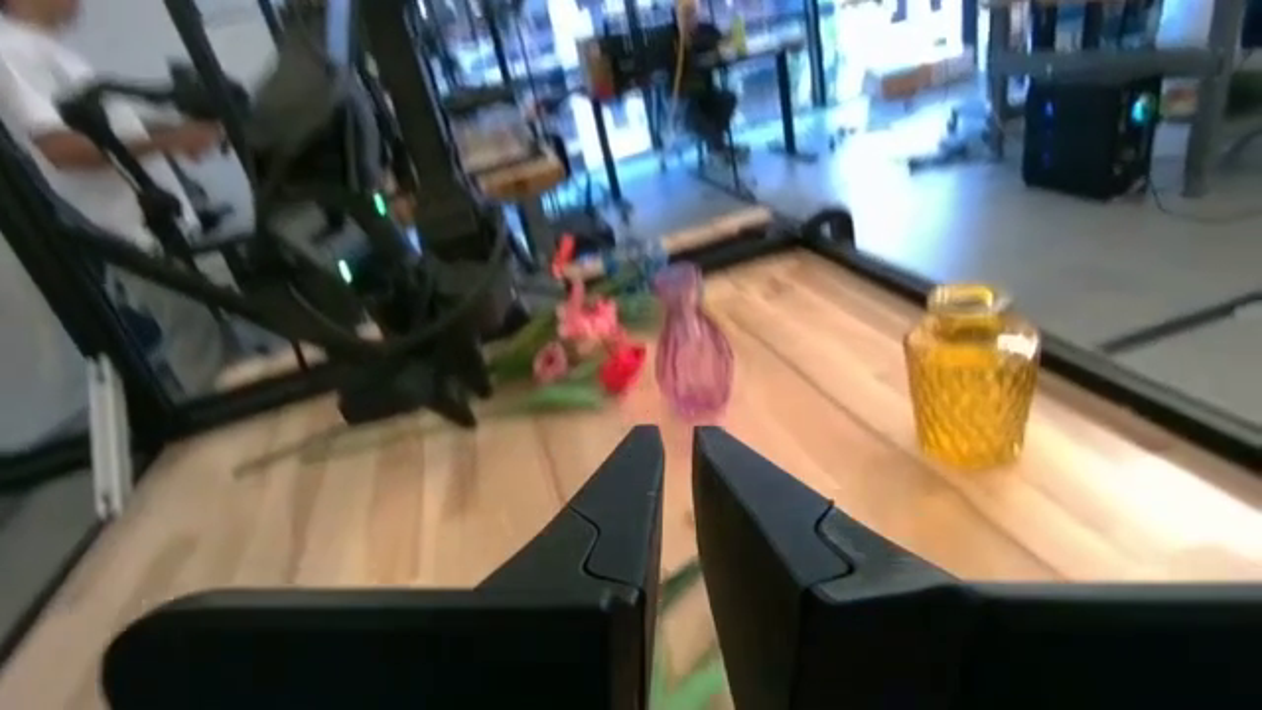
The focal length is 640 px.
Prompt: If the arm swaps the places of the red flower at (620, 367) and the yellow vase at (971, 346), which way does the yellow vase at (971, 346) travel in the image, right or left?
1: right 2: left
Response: 2

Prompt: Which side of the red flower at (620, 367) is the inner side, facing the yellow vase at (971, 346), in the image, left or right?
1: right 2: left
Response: 1

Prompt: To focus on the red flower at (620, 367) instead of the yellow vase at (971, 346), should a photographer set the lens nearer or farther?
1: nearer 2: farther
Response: 2

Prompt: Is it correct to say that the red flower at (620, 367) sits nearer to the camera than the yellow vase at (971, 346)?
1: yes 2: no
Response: 2

